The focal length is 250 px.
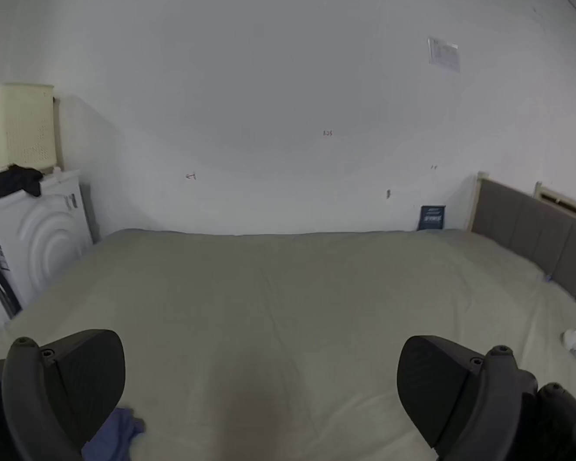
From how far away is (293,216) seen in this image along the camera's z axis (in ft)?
3.895

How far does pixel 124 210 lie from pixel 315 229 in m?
1.004

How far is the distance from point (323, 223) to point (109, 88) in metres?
1.287

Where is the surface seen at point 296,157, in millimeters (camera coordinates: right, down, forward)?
(40, -331, 1087)

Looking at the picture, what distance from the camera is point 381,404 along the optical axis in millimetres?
378

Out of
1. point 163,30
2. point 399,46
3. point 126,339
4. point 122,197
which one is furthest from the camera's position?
point 122,197

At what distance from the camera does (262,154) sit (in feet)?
3.511

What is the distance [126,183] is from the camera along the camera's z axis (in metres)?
1.061

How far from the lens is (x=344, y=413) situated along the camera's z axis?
368mm

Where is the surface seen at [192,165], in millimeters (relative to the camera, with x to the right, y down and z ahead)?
(-441, -301, 1061)

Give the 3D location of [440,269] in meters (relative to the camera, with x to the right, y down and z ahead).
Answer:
(0.581, 0.151, 0.829)

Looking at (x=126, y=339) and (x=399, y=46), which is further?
(x=399, y=46)

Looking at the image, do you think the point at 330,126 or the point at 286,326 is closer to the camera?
the point at 286,326

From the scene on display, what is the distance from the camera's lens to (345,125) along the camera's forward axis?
3.447ft

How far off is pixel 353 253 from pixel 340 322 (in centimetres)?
40.1

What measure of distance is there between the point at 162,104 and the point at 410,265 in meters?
1.261

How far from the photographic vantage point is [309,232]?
4.015 feet

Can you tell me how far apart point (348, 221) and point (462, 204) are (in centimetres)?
74.4

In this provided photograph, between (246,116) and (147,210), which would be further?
(147,210)

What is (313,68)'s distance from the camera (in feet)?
3.098

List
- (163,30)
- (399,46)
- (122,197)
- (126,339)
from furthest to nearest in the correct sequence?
1. (122,197)
2. (399,46)
3. (163,30)
4. (126,339)

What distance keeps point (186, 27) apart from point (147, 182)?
2.570ft

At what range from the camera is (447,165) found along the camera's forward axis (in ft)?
3.778
